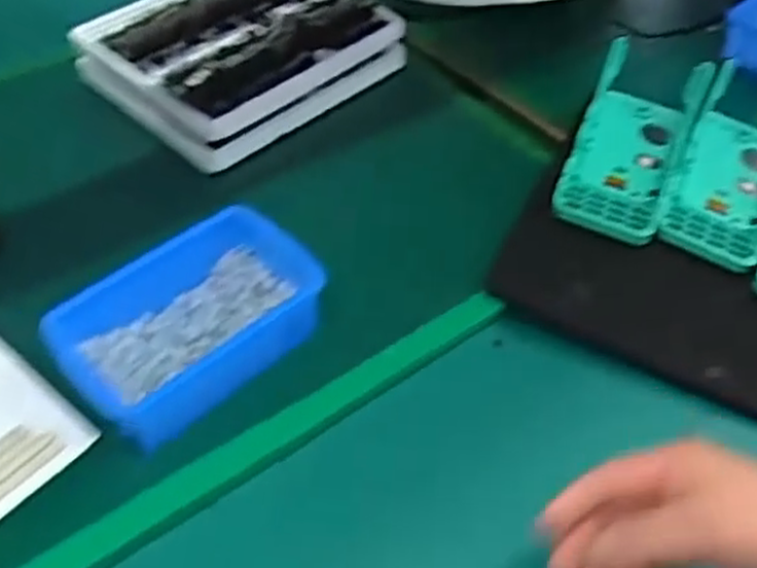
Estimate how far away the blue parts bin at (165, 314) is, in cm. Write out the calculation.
Endpoints: (80, 396), (305, 247)
Physical size: about 17.0 cm
Apparent size = sqrt((305 - 80)^2 + (396 - 247)^2) = 270 px
Focal length: about 800 px
Distance = focal length * physical size / apparent size = 800 * 17.0 / 270 = 50.4 cm
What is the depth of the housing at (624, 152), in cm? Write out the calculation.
Endpoints: (703, 62), (634, 245)
Physical size: about 15.1 cm
Apparent size = sqrt((703 - 634)^2 + (245 - 62)^2) = 196 px
Distance = focal length * physical size / apparent size = 800 * 15.1 / 196 = 61.6 cm
